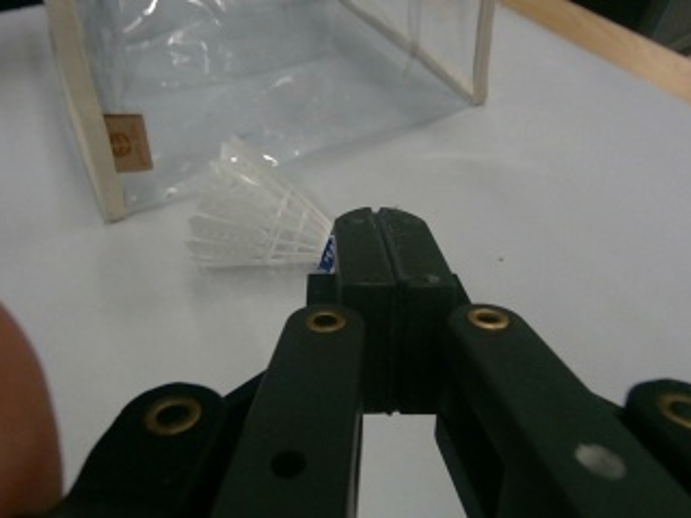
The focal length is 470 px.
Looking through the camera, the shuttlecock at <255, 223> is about 221 mm away.
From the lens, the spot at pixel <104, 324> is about 212 mm away.
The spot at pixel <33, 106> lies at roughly 320 mm from the camera.
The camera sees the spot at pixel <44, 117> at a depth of 311 mm.
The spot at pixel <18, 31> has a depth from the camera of 389 mm.
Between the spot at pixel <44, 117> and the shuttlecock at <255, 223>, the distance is 200 mm.
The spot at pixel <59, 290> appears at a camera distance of 223 mm.
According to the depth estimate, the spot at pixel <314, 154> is 288 mm from the camera.
